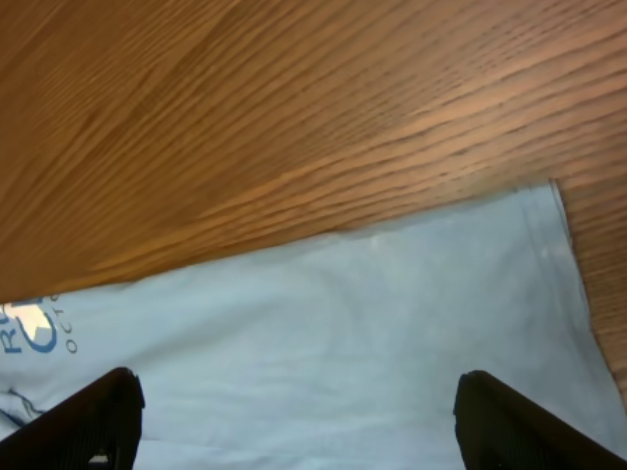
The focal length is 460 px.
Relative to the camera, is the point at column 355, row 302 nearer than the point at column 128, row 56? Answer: yep
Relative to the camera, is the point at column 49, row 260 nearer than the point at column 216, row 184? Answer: nope
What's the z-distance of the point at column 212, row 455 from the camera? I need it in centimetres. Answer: 36.3 centimetres
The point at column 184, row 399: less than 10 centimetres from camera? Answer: nope
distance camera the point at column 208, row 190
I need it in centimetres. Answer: 33.4 centimetres
